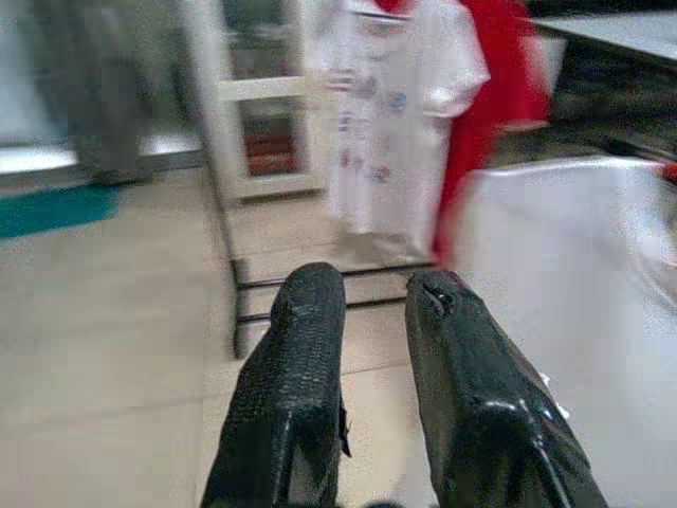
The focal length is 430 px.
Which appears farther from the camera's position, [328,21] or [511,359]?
[328,21]

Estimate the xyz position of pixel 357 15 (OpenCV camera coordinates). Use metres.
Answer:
(0.032, -0.484, 0.857)

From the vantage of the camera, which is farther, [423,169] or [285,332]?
[423,169]

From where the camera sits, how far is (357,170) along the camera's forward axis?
3.397 ft

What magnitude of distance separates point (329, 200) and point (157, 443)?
674mm

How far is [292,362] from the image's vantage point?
0.209 feet

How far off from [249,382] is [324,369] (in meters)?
0.012

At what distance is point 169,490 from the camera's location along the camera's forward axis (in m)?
0.821

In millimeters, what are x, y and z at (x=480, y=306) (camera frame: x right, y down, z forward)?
(24, 9, 75)

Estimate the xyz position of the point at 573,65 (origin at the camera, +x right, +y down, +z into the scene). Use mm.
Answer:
(489, -402, 893)

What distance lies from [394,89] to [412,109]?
5.9cm

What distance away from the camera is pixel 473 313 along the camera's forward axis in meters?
0.072

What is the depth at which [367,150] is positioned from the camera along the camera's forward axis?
0.994 m

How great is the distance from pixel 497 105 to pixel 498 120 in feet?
0.102

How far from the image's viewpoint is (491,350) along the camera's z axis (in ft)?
0.214

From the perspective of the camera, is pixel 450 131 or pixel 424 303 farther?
pixel 450 131

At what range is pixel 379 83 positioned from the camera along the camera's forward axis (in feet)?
2.944

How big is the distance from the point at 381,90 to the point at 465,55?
0.194 m

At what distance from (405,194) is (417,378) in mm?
937

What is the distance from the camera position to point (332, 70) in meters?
0.925

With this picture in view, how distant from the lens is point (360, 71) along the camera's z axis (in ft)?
2.967
